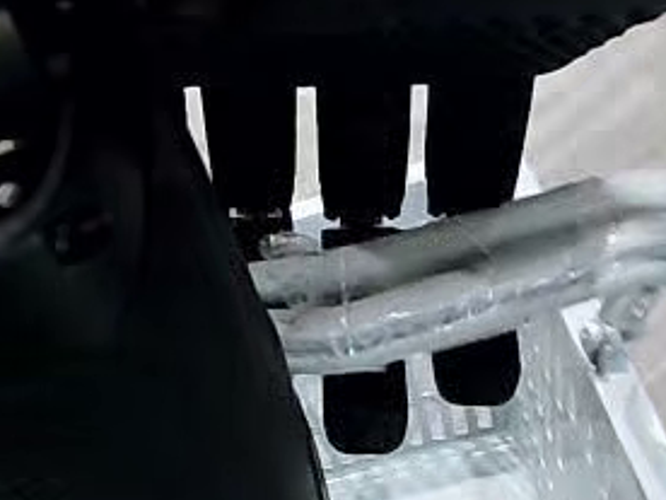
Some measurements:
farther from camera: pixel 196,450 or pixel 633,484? pixel 633,484
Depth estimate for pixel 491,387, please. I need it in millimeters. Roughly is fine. 135
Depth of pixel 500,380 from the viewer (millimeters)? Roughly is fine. 136
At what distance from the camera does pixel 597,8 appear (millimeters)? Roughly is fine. 66
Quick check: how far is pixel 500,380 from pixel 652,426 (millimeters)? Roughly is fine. 87
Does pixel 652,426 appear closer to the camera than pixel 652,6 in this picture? no
